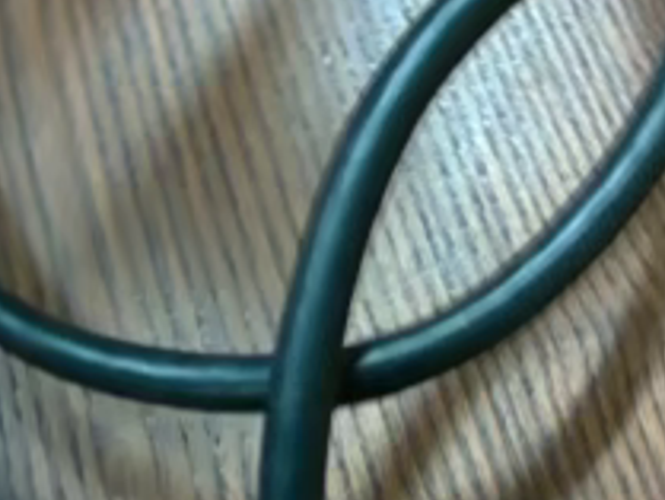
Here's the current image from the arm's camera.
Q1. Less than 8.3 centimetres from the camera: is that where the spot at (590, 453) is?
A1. No.

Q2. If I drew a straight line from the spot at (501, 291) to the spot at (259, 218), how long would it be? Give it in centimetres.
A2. 3.2 centimetres.

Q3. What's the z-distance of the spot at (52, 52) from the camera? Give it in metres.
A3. 0.140 metres.

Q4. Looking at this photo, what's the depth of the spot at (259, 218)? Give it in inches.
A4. 5.1 inches.

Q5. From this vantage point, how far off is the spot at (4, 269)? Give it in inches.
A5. 5.0 inches.

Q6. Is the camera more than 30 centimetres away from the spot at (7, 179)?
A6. No.

